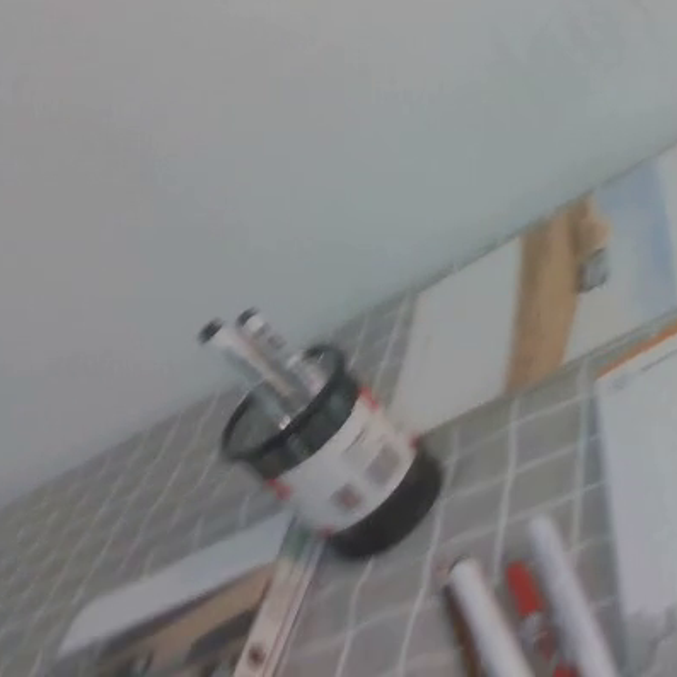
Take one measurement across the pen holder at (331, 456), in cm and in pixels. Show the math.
Actual size ≈ 7.1 cm
Opposite edges: (285, 500), (384, 413)
Size in the image = sqrt((384 - 285)^2 + (500 - 413)^2) = 132 px
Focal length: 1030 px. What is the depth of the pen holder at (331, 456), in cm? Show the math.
Depth = focal length * actual size / size in the image = 1030 * 7.1 / 132 = 55.4 cm
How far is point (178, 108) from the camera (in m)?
0.820
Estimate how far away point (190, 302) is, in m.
0.936
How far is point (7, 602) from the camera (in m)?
0.862
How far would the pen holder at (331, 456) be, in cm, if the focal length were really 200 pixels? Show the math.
Depth = focal length * actual size / size in the image = 200 * 7.1 / 132 = 10.8 cm
